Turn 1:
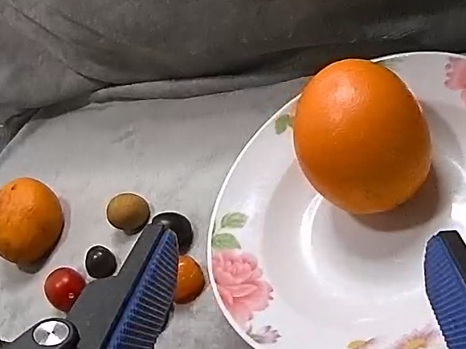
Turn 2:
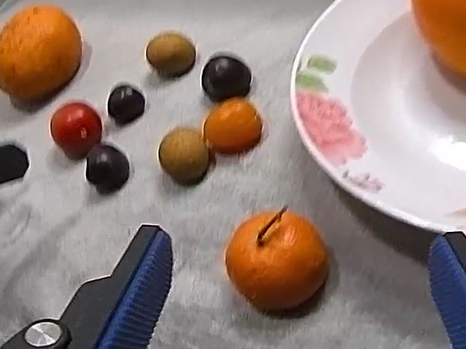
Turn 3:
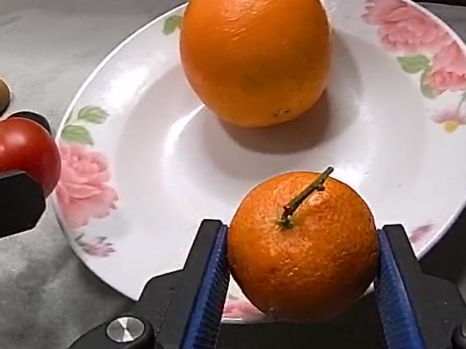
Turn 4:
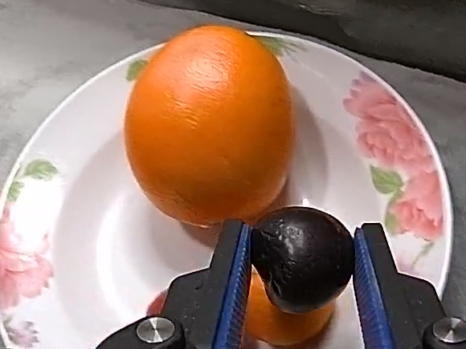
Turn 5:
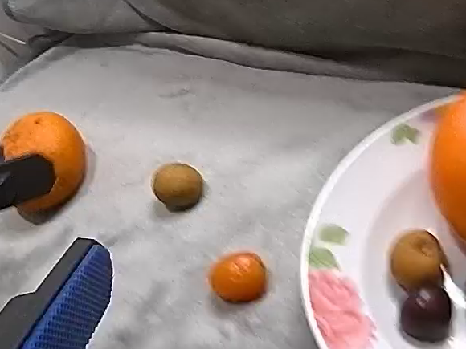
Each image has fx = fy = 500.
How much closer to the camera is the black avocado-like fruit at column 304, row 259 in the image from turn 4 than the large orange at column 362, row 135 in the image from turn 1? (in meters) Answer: 0.104 meters
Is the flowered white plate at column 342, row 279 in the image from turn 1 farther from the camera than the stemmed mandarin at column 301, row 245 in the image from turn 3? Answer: yes
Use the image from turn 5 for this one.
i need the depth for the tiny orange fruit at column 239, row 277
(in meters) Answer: 0.226 meters
